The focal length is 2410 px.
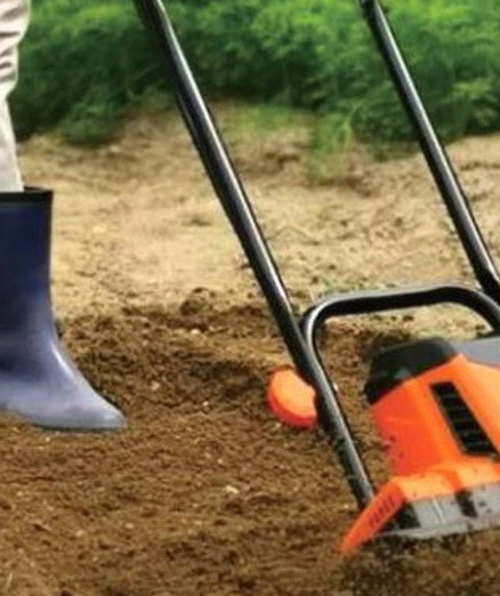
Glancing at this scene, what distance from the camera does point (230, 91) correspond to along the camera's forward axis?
5545 mm

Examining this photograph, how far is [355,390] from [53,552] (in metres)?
0.80

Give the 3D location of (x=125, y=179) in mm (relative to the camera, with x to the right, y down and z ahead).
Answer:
(-271, -257, 5238)

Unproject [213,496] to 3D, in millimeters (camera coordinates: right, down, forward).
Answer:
(-48, 260, 3197)

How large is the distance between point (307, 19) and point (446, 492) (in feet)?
8.38

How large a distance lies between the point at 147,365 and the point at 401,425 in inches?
41.0

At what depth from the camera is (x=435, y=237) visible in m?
4.49

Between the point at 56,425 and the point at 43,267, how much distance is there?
223mm

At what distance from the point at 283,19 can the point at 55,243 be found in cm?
77

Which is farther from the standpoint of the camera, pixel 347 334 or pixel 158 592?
pixel 347 334

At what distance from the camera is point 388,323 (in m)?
4.10

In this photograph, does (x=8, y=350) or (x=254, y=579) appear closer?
(x=254, y=579)

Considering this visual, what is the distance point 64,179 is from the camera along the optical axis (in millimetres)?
5225

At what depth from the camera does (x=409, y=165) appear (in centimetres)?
493

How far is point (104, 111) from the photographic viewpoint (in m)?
5.46

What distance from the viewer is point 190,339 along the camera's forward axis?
3.82 meters

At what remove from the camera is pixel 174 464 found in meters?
3.30

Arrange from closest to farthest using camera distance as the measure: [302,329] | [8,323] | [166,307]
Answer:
1. [302,329]
2. [8,323]
3. [166,307]

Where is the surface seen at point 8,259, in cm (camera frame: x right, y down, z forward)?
(-34, -5, 337)

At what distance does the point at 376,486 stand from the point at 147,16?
0.72 meters

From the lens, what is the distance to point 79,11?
5.47 metres

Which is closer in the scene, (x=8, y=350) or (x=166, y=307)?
(x=8, y=350)

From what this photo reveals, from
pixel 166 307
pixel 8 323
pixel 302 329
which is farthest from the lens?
pixel 166 307
